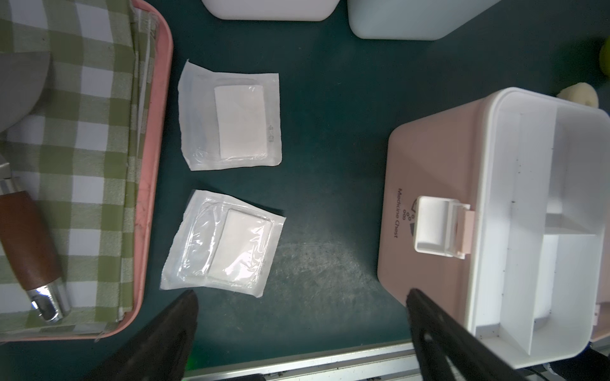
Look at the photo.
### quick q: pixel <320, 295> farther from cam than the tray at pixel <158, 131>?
yes

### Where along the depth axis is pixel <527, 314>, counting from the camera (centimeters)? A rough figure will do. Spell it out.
nineteen centimetres

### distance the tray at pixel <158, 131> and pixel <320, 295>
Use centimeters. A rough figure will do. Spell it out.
twenty-five centimetres

